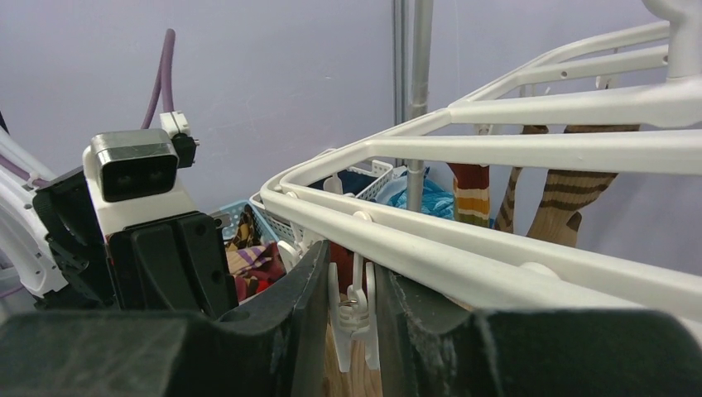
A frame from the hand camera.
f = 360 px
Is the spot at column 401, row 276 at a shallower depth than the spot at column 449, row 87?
Yes
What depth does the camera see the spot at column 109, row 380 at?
1.2 inches
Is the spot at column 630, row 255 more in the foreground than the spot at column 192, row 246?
No
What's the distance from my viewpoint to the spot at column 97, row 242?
11.0 inches
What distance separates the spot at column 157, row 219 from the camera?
9.3 inches
